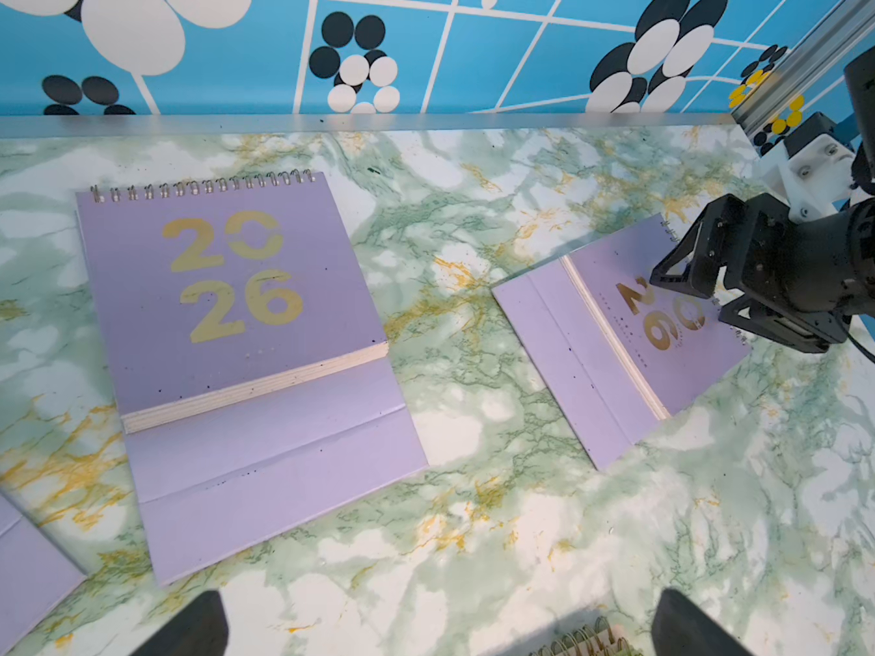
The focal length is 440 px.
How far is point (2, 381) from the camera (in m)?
0.225
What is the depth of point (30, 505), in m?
0.212
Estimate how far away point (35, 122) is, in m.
0.284
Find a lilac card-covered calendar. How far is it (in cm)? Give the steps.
Location: (629, 348)
Endpoints: (577, 250), (675, 413)
Apparent size = √((675 - 577)² + (413 - 250)²) = 190 px
Real size ≈ 15.3 cm
Depth = focal length × real size / apparent size = 440 × 15.3 / 190 = 35.4 cm
